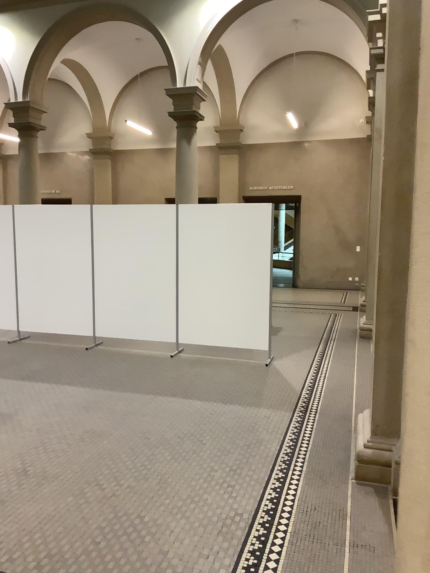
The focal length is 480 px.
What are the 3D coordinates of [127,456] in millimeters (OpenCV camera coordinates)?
(-599, 1223, 3311)

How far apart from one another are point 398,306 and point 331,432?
4.07 ft

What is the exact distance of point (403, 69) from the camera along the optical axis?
299cm

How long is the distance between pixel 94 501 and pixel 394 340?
2.10 metres

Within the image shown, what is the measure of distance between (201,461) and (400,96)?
8.87 feet

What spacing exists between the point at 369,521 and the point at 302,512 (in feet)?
1.19

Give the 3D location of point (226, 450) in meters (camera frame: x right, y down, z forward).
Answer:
(0.09, 1.22, 3.44)

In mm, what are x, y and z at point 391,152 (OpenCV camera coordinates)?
(1146, -825, 3080)

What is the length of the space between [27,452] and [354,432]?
7.69 feet

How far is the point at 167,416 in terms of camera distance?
4.03m

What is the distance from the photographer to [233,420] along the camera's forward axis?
13.0 ft

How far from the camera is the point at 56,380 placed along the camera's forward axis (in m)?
4.77

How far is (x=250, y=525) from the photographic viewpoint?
2570 mm

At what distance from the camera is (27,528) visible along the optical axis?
2529 mm

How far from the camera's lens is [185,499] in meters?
2.81

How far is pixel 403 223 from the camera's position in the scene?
3096 mm

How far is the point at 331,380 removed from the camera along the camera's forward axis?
488 cm
